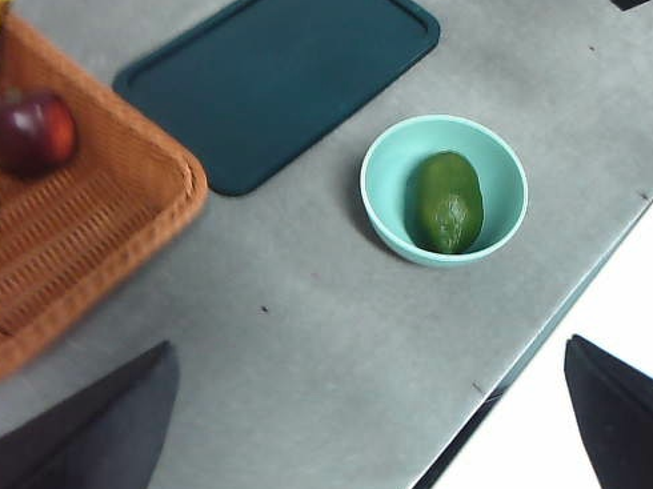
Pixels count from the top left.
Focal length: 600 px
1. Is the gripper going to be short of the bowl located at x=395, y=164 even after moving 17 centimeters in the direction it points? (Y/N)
Y
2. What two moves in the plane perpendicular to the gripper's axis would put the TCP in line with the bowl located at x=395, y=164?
1.6 centimeters to the right, 6.1 centimeters down
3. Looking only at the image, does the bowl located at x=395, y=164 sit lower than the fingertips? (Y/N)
N
